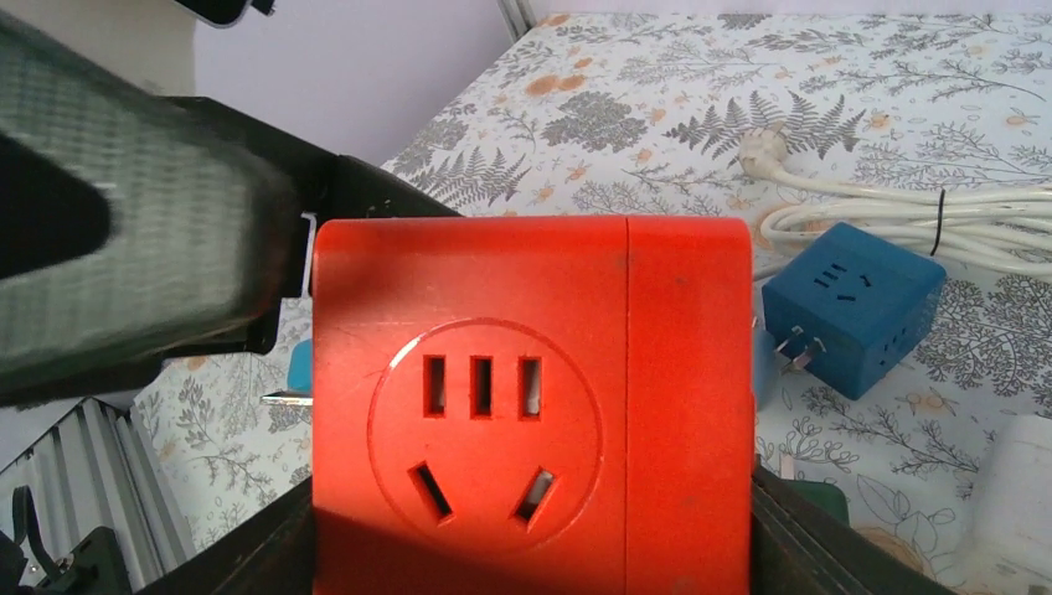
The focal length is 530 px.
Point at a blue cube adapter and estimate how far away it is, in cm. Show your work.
Location: (849, 304)
Edge pixels: (804, 252), (907, 355)
Size in pixels = sqrt((907 - 804)**2 + (355 - 252)**2) = 146 px
Real size ~ 7.6 cm
Depth = focal length * real size / size in pixels = 530 * 7.6 / 146 = 27.6 cm
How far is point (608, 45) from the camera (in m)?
0.623
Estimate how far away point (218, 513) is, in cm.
41.2
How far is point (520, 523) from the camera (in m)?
0.070
